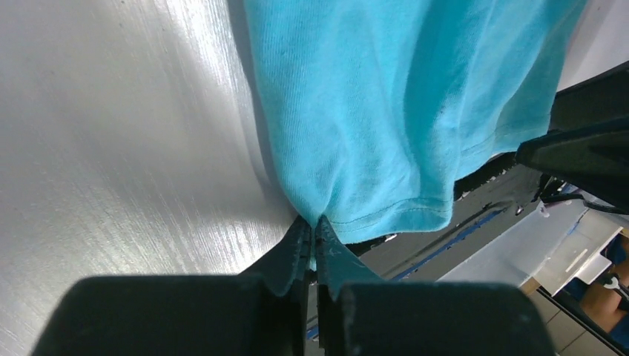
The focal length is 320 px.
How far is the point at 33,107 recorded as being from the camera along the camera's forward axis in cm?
7.1

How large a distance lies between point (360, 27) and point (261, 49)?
37 mm

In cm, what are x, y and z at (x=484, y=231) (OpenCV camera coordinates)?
(17.5, 5.7, 31.8)

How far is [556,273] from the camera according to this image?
76.5cm

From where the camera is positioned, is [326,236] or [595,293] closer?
[326,236]

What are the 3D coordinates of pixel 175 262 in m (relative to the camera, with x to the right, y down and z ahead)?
(-0.053, 0.034, 0.122)

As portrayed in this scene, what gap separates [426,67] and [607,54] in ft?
0.736

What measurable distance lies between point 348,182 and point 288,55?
63mm

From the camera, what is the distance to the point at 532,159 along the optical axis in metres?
0.182

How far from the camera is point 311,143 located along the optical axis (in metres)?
0.117

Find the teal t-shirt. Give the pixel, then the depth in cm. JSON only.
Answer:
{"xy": [357, 119], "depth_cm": 12.7}

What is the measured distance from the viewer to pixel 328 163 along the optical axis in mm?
126

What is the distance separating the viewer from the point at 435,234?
0.256 m

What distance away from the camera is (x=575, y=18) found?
0.174 m

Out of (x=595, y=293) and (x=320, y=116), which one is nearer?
(x=320, y=116)

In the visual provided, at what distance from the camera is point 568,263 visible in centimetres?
73.6

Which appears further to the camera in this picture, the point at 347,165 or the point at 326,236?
the point at 347,165
